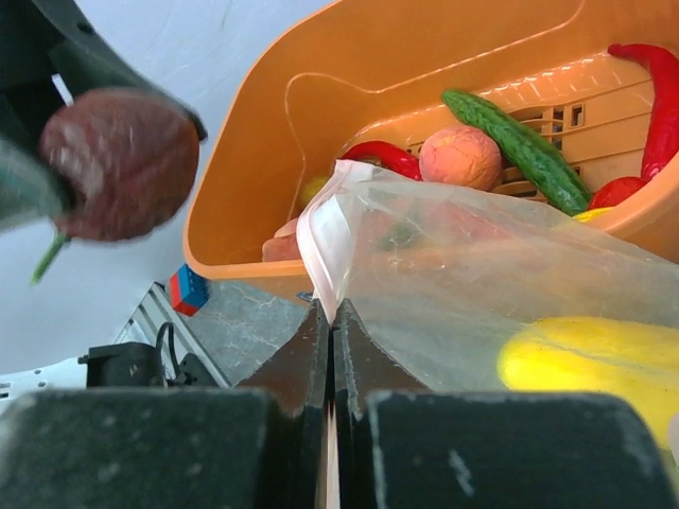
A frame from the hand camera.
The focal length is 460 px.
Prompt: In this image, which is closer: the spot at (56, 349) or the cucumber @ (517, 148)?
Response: cucumber @ (517, 148)

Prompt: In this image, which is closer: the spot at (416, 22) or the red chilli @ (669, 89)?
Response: red chilli @ (669, 89)

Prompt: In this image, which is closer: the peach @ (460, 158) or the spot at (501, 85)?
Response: peach @ (460, 158)

